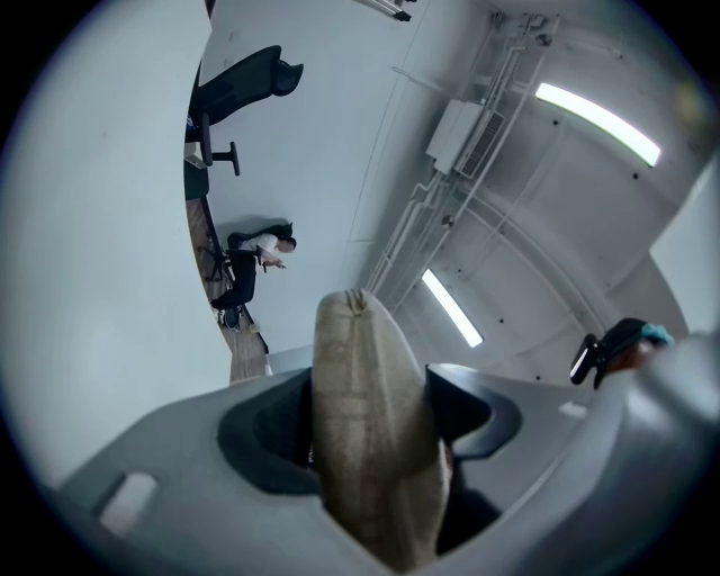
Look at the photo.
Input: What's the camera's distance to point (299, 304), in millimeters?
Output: 3381
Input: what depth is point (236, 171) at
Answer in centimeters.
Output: 79.9
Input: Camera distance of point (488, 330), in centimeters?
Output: 218.8
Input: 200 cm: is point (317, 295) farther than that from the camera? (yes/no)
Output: yes
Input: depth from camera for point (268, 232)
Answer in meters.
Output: 1.791
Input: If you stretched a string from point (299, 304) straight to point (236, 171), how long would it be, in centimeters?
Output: 288.2
